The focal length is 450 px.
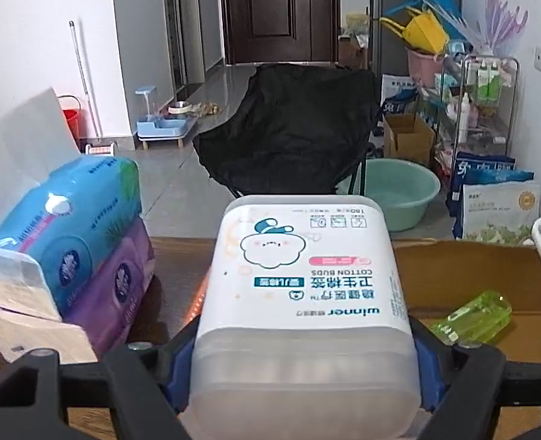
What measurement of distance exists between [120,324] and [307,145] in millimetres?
1242

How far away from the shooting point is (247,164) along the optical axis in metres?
1.421

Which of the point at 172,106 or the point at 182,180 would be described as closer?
the point at 182,180

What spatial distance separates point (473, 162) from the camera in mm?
1699

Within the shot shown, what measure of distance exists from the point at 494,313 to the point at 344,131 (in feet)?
3.937

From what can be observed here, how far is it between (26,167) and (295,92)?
133.6cm

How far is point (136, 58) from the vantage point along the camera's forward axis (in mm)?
2592

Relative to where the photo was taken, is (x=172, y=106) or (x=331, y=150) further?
(x=172, y=106)

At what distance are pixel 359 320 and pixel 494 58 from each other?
1.807 m

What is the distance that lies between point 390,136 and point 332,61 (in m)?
2.504

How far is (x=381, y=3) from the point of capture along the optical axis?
95.61 inches

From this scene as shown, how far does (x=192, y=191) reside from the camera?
2.194 m

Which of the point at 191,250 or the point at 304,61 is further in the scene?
the point at 304,61

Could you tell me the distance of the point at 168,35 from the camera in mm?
3092

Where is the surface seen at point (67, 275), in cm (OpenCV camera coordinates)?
(-12.7, 3.5, 26.0)

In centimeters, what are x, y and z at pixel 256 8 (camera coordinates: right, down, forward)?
(-16.3, -208.8, 413.4)

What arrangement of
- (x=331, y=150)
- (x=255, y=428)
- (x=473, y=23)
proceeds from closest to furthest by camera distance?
1. (x=255, y=428)
2. (x=331, y=150)
3. (x=473, y=23)

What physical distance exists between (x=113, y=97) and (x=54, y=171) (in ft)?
7.964

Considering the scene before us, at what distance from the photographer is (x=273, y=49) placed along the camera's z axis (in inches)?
170.98

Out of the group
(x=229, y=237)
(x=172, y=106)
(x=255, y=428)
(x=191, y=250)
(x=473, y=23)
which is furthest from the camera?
(x=172, y=106)

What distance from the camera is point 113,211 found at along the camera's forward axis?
31.2 cm

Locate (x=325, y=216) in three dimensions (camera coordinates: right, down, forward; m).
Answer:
(0.018, -0.001, 0.148)

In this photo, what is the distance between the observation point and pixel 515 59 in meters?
1.523
